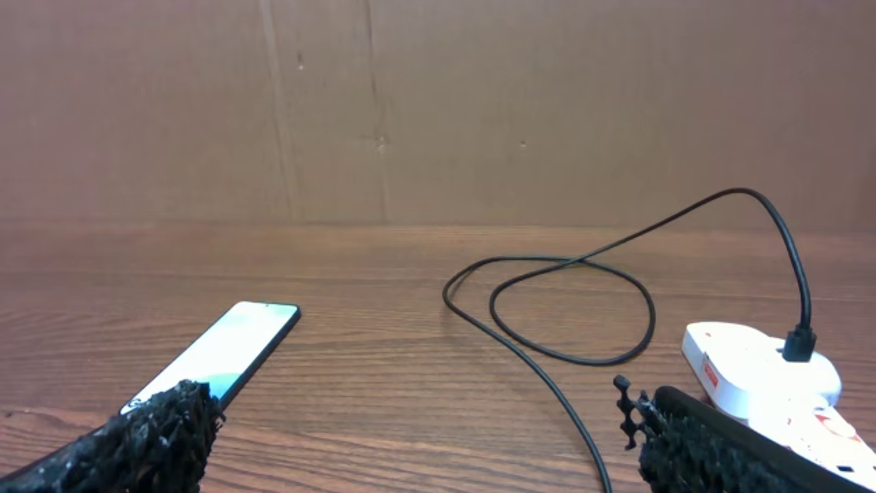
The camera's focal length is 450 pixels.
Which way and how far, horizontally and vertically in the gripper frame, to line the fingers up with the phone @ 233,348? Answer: Left: 7.1 in / down: 6.9 in.
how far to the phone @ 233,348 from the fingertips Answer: 13.8 in.
